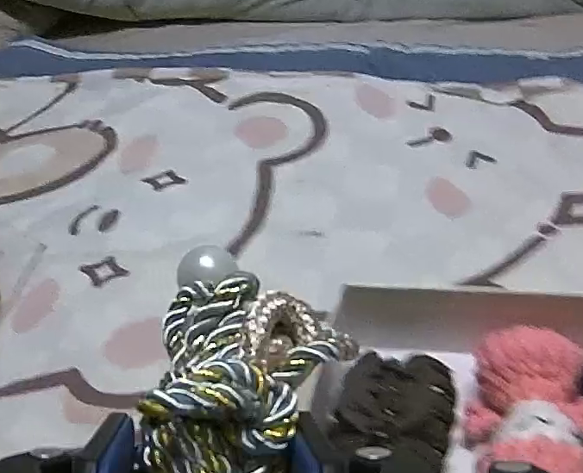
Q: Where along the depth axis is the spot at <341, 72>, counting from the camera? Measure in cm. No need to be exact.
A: Roughly 58 cm from the viewpoint.
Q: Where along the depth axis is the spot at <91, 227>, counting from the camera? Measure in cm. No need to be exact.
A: Roughly 48 cm from the viewpoint.
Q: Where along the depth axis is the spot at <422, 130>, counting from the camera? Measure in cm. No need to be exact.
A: Roughly 53 cm from the viewpoint.
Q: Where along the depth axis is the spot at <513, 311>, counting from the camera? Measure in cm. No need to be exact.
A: Roughly 34 cm from the viewpoint.
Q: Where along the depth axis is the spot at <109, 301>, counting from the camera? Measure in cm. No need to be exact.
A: Roughly 42 cm from the viewpoint.
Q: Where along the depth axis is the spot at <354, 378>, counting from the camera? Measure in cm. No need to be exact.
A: Roughly 31 cm from the viewpoint.
